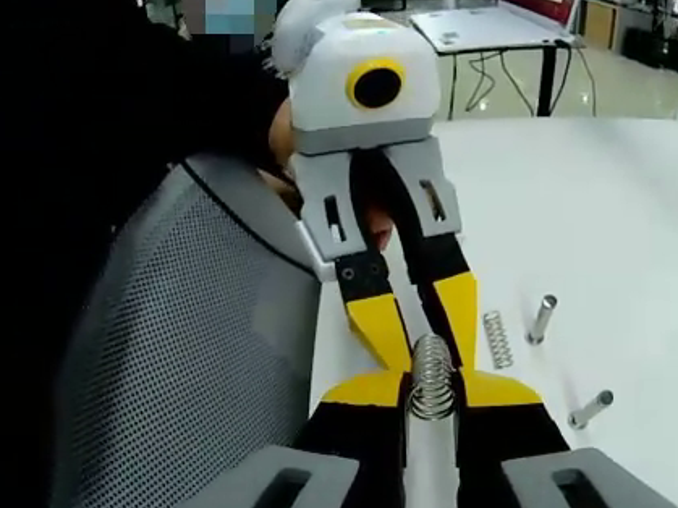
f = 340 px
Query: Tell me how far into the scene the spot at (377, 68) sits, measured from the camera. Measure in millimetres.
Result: 135 mm.
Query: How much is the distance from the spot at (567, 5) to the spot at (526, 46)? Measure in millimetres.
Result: 125 mm.
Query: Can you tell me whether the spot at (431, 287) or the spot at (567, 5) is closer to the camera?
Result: The spot at (431, 287).
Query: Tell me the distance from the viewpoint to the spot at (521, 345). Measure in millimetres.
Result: 256 mm.
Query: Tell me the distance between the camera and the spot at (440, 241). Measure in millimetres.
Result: 162 mm.
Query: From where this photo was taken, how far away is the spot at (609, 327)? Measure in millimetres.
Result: 236 mm.
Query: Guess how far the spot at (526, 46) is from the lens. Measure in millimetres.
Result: 438 mm.
